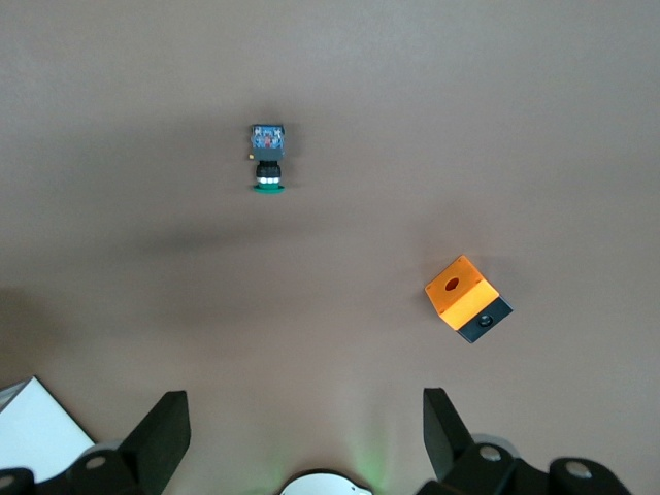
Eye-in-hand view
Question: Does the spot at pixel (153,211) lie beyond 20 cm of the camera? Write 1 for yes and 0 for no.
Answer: 1

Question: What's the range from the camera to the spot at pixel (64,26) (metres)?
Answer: Roughly 0.417 m.

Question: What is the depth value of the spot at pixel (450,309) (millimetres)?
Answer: Depth: 490 mm.

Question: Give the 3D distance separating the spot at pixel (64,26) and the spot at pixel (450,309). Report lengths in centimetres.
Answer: Roughly 53.2 cm in a straight line.

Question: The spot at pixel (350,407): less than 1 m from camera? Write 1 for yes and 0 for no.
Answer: 1

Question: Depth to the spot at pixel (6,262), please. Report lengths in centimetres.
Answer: Depth: 51.6 cm.

